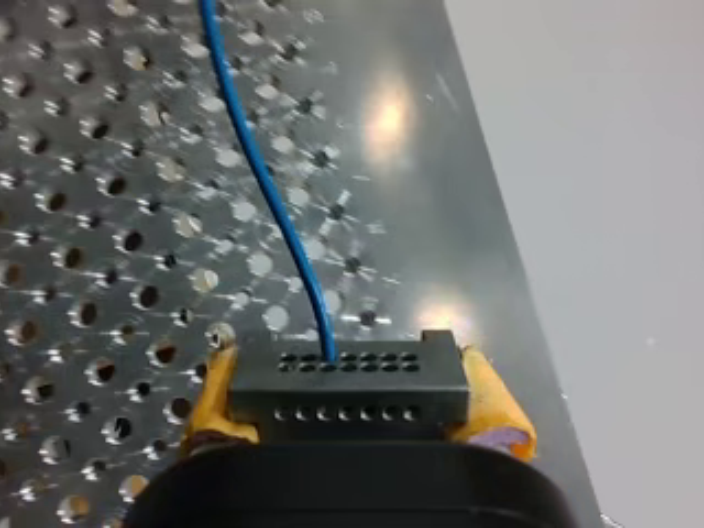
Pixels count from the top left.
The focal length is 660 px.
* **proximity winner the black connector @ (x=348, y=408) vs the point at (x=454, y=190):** The black connector @ (x=348, y=408).
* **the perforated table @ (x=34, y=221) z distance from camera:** 22 centimeters.
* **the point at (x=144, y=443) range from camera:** 22 centimeters.
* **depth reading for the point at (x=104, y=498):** 21 centimeters.
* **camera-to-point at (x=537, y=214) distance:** 25 centimeters.
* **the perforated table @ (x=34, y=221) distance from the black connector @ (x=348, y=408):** 16 centimeters.
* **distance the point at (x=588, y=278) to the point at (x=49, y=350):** 19 centimeters.
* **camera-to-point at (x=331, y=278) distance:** 23 centimeters.
